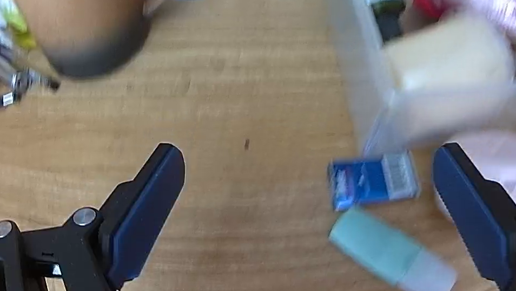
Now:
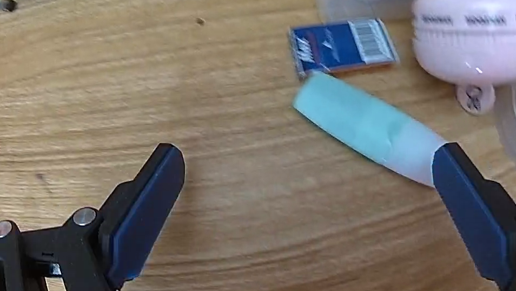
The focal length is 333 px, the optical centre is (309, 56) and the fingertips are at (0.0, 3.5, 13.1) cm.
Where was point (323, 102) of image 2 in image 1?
[354, 234]
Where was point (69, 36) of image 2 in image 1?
[117, 135]
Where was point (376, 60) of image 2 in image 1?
[401, 194]
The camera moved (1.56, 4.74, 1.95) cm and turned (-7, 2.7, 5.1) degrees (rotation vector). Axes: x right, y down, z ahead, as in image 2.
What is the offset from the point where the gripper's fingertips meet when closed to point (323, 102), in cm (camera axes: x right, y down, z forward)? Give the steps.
Same point in image 1: (354, 234)
Lens distortion: too large to triangulate
Depth ~ 13.3 cm
Right of the camera = (x - centre x) * depth / focal length = (323 - 309) * 13.3 / 333 = 0.6 cm
Down from the camera = (y - centre y) * depth / focal length = (102 - 56) * 13.3 / 333 = 1.8 cm
Offset = (right, down, depth) - fingertips = (0.6, 1.8, 13.3) - (0.0, 3.5, 13.1) = (0.6, -1.7, 0.2) cm
Is that point where the fingertips would close? maybe
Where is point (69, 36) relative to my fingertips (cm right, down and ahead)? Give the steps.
Same point in image 1: (117, 135)
Lens distortion: too large to triangulate
Depth ~ 15.0 cm
Right of the camera ~ -13.3 cm
Down from the camera ~ -1.1 cm
Offset = (right, down, depth) - fingertips = (-13.3, -1.1, 15.0) - (0.0, 3.5, 13.1) = (-13.3, -4.6, 1.9) cm
Is that point where the fingertips would close? no
